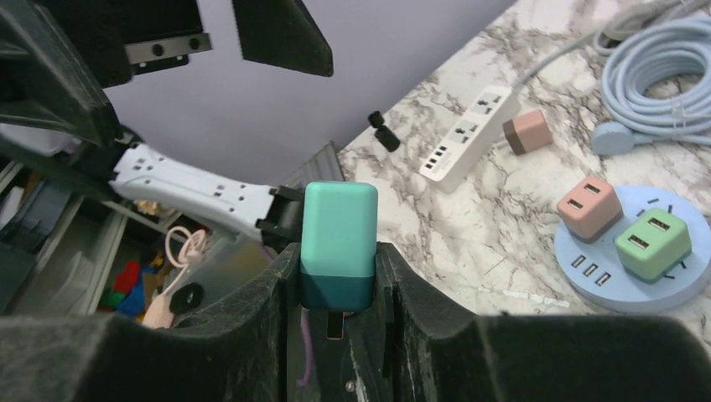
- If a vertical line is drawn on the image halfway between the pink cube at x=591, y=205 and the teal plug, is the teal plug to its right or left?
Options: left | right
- left
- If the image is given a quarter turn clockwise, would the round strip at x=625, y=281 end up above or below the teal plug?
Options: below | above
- below
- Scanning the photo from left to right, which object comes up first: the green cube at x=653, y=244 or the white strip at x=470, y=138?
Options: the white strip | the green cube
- the white strip
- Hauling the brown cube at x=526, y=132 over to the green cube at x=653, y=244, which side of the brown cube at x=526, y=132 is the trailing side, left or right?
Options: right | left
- left
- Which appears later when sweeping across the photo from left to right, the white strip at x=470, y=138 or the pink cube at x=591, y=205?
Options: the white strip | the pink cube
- the pink cube
